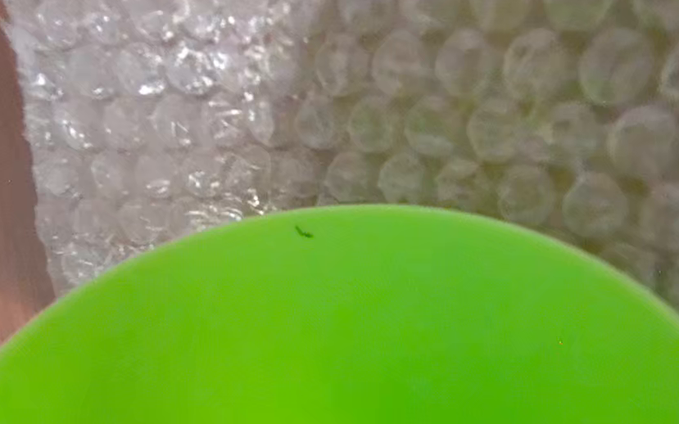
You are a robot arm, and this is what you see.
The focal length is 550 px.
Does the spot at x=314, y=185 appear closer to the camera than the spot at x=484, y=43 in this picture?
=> Nope
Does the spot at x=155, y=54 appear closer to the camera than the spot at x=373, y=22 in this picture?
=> Nope
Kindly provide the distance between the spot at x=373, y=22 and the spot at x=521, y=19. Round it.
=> 1 inch
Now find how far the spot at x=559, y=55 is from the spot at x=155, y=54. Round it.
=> 3 inches
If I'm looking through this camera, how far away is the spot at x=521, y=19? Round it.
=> 3 inches
